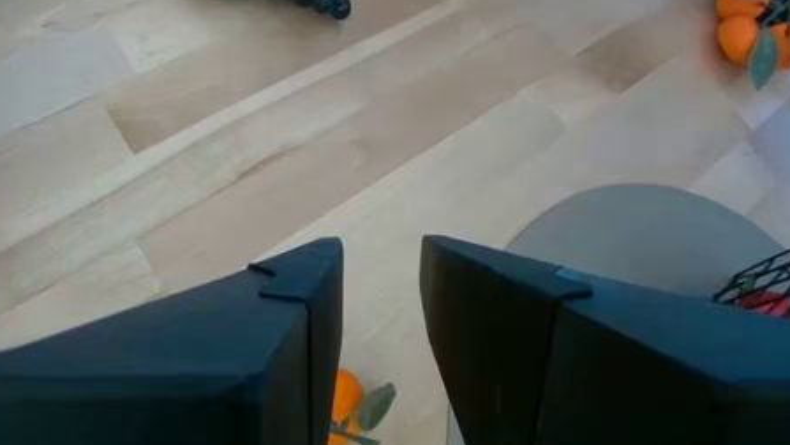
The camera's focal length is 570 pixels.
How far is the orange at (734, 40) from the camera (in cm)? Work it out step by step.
Actual size ≈ 3.7 cm
Edges: (728, 59), (743, 17)
Size in the image = √((743 − 728)² + (59 − 17)²) = 45 px
Distance from the camera = focal length × actual size ÷ size in the image = 570 × 3.7 ÷ 45 = 46.9 cm
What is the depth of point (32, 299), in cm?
31.2
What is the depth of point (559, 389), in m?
0.062
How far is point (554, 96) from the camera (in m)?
0.452
